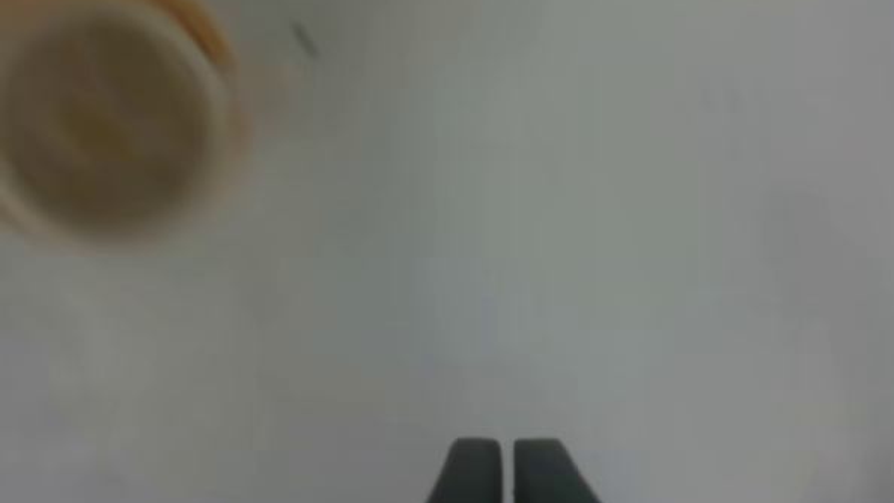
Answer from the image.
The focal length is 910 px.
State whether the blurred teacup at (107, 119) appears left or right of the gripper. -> left
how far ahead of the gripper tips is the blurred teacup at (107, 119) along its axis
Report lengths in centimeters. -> 13.4
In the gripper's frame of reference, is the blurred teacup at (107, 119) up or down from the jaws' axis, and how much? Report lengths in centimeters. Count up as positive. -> 1.0
